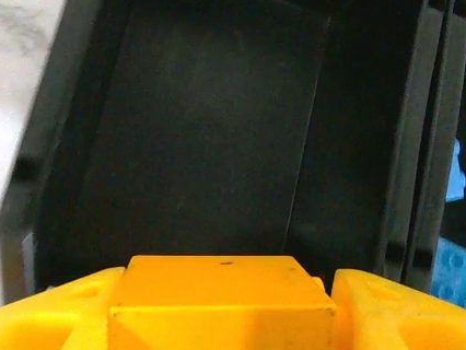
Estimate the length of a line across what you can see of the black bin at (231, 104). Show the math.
Physical size ≈ 12.4 cm
Edge pixels: (35, 101), (426, 101)
Size in pixels = 426 − 35 = 391 px
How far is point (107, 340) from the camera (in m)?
0.07
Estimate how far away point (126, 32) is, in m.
0.20
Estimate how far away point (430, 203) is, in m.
0.14
